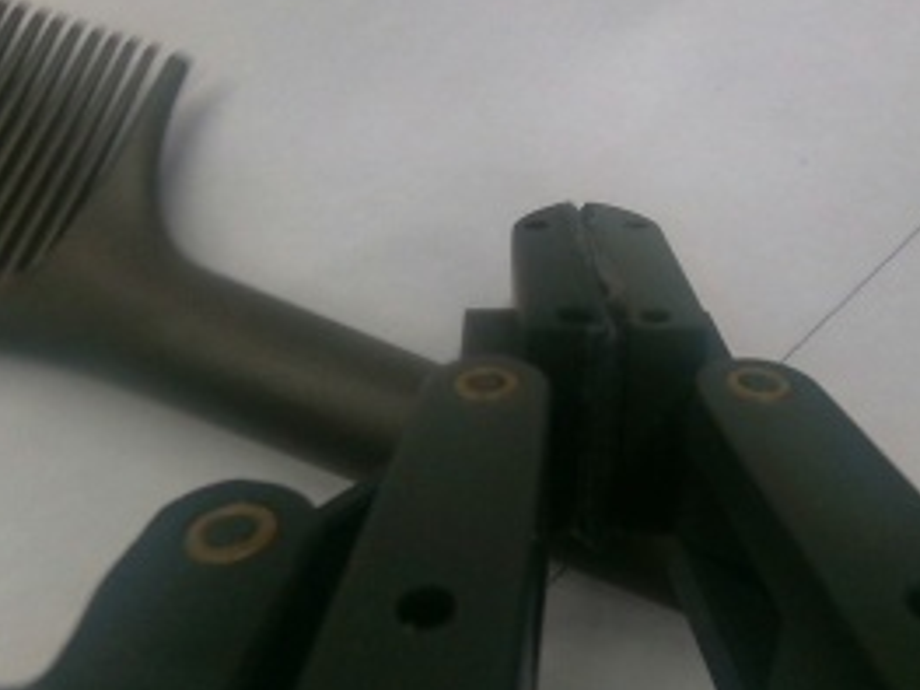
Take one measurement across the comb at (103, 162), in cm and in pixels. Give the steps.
True span ≈ 4.8 cm
Edges: (47, 356), (138, 43)
Span in the image = sqrt((138 - 47)^2 + (356 - 43)^2) = 326 px
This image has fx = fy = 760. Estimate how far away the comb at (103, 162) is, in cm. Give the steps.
Distance from the camera = focal length * true span / span in the image = 760 * 4.8 / 326 = 11.2 cm
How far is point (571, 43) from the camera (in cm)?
12.2
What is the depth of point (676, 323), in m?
0.081
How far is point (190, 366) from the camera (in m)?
0.095
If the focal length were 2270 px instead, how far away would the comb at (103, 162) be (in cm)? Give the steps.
Distance from the camera = focal length * true span / span in the image = 2270 * 4.8 / 326 = 33.4 cm
